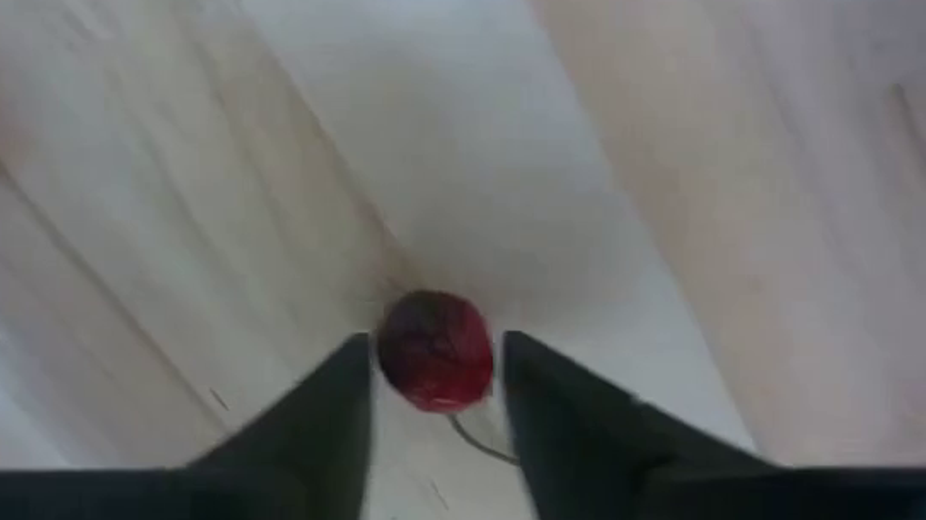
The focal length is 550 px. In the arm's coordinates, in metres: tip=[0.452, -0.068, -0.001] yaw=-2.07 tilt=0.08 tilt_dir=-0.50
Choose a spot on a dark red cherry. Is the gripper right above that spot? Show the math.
Dark red cherry: at (434, 352)
Spot straight below the gripper: (438, 349)
Gap right in the picture ≈ -0.002 m
Gap up in the picture ≈ 0.004 m
Picture right, in the arm's axes = (cos(yaw), sin(yaw)) = (cos(-2.07), sin(-2.07)) = (-0.479, -0.878)
Picture up, in the arm's axes = (-sin(yaw), cos(yaw)) = (0.878, -0.479)
Move = gap right * picture right + gap up * picture up = -0.002 * (-0.479, -0.878) + 0.004 * (0.878, -0.479) = (0.004, 0.000) m
New position = tip + move = (0.452, -0.068) + (0.004, 0.000) = (0.456, -0.068) m
Length of the move = sqrt(0.004^2 + 0.000^2) = 0.004 m
Lined up (within 0.02 m)? 0.004 < 0.02, so yes
